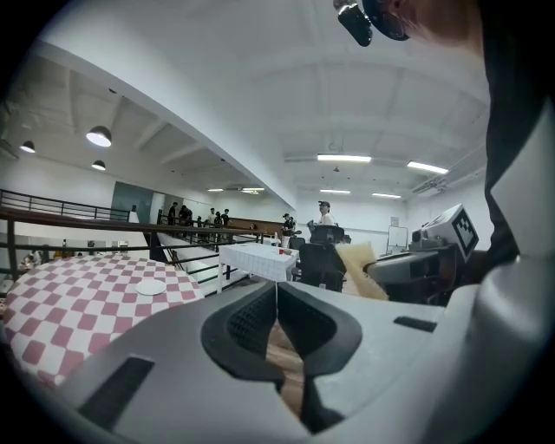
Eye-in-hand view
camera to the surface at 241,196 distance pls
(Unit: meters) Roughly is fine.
6.66
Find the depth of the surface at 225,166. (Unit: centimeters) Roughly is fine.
497
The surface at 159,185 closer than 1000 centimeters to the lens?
Yes.
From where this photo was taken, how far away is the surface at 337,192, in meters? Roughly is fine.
5.91
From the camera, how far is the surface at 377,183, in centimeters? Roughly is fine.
476
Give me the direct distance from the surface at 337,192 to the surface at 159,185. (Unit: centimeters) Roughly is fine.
836
